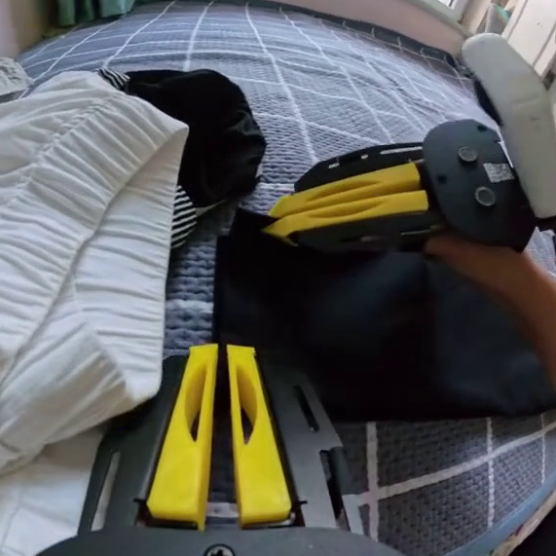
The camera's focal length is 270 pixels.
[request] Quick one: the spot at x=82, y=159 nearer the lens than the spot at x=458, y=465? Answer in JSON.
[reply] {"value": true}
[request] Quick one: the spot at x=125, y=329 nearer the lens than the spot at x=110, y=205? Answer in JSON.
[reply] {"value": true}
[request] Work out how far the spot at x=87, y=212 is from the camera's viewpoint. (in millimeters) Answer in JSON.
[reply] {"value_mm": 136}
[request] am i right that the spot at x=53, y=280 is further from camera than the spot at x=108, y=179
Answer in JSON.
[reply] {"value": false}
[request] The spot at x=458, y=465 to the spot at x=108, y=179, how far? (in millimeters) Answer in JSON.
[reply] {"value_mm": 396}
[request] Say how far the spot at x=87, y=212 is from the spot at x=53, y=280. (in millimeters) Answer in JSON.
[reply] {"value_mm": 54}
